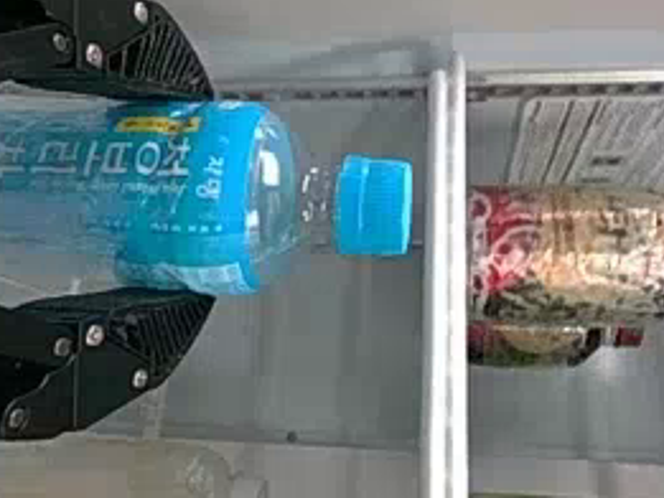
How far does the cap @ (372, 224) lie from the point of view of this shot in millimetres? Answer in JSON.

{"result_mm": 175}

narrower than 40 mm, the cap @ (372, 224)? Answer in JSON.

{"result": true}

Let me know the depth of the blue-capped bottle. (Unit: millimetres) Answer in JSON.

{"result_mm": 157}

